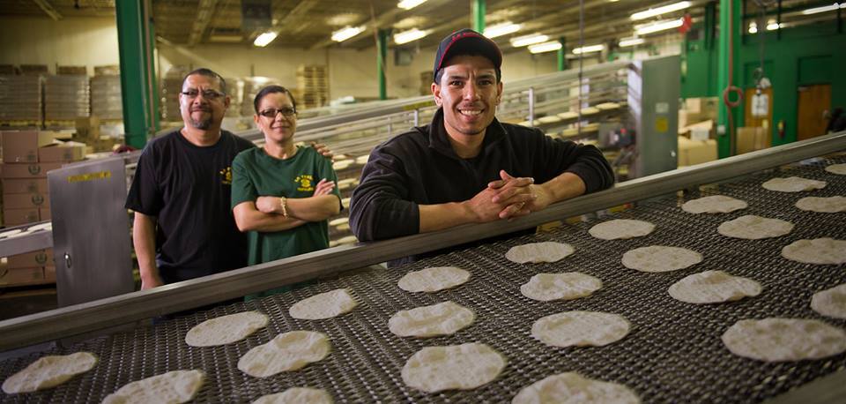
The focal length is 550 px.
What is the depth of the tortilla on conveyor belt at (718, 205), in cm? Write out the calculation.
Endpoints: (681, 205), (747, 203)
Actual size ~ 20.1 cm
Size in the image = sqrt((747 - 681)**2 + (205 - 203)**2) = 66 px
Distance from the camera = focal length * actual size / size in the image = 550 * 20.1 / 66 = 167.5 cm
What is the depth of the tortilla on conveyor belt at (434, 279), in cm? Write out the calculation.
Endpoints: (397, 283), (471, 275)
Actual size ~ 18.7 cm
Size in the image = sqrt((471 - 397)**2 + (283 - 275)**2) = 74 px
Distance from the camera = focal length * actual size / size in the image = 550 * 18.7 / 74 = 139.0 cm
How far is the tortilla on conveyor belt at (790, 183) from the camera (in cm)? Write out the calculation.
Endpoints: (761, 184), (826, 184)
Actual size ~ 20.9 cm
Size in the image = 826 - 761 = 65 px
Distance from the camera = focal length * actual size / size in the image = 550 * 20.9 / 65 = 176.8 cm
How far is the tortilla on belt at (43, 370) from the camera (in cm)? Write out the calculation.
Endpoints: (2, 384), (97, 360)
Actual size ~ 18.7 cm
Size in the image = sqrt((97 - 2)**2 + (384 - 360)**2) = 98 px
Distance from the camera = focal length * actual size / size in the image = 550 * 18.7 / 98 = 104.9 cm
